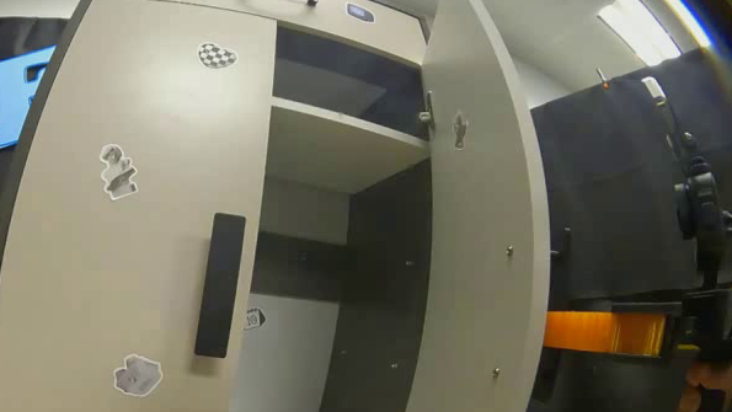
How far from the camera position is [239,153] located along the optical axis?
382 millimetres

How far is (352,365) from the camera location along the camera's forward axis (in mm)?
615

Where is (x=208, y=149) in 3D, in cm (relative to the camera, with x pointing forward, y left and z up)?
(36.6, 15.1, 6.7)

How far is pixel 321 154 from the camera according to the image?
57.8 cm

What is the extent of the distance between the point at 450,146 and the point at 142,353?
444 millimetres

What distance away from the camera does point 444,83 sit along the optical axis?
52.3cm

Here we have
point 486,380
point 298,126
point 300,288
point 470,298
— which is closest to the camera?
point 486,380

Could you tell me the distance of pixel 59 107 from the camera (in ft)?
0.967

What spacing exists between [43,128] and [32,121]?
18 mm

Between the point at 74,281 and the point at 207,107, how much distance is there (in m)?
0.242

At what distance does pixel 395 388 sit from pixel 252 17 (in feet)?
1.931

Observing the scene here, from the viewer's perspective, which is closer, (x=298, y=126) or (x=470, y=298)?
(x=470, y=298)

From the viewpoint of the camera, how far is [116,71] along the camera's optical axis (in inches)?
13.34

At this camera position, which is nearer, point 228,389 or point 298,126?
point 228,389

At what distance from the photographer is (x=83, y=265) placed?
27.2 cm

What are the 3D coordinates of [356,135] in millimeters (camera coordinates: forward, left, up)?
(514, 8, 103)

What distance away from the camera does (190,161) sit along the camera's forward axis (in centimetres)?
35.2

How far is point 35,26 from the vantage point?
671mm

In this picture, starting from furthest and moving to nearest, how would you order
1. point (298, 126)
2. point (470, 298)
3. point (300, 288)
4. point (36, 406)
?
point (300, 288) > point (298, 126) > point (470, 298) > point (36, 406)

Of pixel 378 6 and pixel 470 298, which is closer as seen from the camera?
pixel 470 298

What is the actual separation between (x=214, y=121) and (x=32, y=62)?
2.401 ft

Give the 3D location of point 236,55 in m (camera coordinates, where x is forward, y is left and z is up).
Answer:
(0.423, 0.133, 0.207)

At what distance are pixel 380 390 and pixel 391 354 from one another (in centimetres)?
6.3
